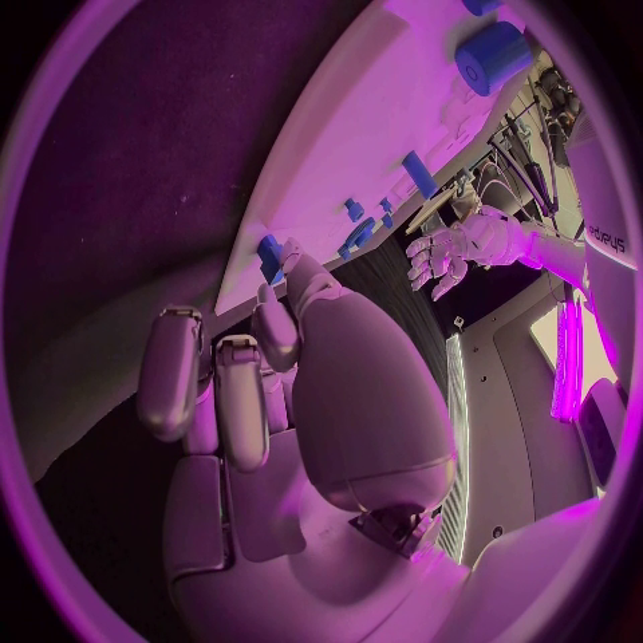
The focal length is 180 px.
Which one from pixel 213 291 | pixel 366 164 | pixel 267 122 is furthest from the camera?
pixel 213 291

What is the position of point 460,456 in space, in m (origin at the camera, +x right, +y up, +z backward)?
(1.298, -0.981, -1.146)

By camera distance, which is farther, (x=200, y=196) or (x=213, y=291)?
(x=213, y=291)

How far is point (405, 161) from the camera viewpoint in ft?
0.42

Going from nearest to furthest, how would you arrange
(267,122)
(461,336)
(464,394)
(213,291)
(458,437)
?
(267,122) → (213,291) → (458,437) → (464,394) → (461,336)

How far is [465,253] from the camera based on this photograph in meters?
0.28

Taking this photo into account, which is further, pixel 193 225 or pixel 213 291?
pixel 213 291

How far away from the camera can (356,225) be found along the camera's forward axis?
0.26 metres

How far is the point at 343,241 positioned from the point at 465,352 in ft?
9.03

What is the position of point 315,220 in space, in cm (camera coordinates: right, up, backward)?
(-0.1, 6.1, -12.8)

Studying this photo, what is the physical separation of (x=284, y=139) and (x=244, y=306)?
18.5 cm

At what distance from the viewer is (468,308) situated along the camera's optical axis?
2309 millimetres

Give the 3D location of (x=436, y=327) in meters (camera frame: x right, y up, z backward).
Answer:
(1.786, -0.081, -2.349)

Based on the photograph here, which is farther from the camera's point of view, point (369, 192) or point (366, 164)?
point (369, 192)

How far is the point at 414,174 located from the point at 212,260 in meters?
0.17

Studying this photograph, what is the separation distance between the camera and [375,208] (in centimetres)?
25.2

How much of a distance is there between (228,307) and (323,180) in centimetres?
14.5

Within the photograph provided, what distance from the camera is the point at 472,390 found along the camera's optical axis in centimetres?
154.9

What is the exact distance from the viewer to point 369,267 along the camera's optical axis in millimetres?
1533

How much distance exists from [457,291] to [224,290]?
3.21m

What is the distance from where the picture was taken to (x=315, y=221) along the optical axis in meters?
0.13

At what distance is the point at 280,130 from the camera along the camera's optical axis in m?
0.07

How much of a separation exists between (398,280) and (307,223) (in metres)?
2.07
